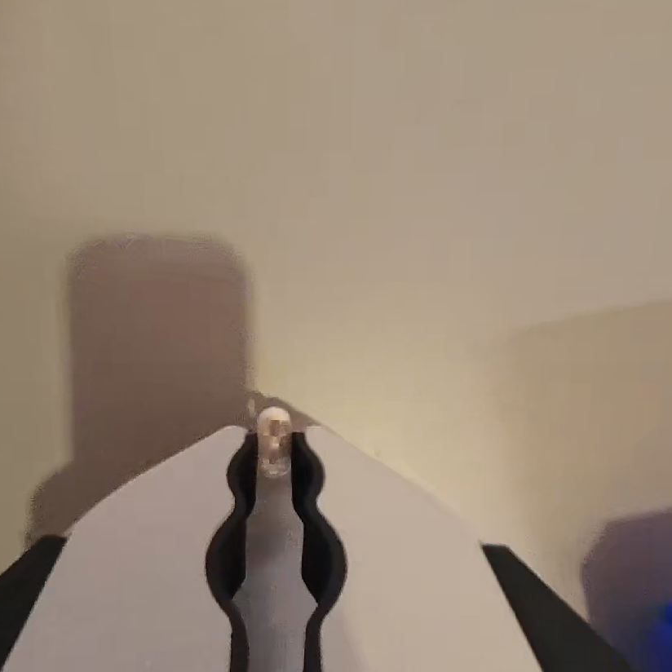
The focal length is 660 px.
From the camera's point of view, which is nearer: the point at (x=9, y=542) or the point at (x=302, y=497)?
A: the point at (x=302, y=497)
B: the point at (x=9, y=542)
A

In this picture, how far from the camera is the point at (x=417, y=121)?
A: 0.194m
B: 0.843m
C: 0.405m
A

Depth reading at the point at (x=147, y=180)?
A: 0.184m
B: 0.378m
A

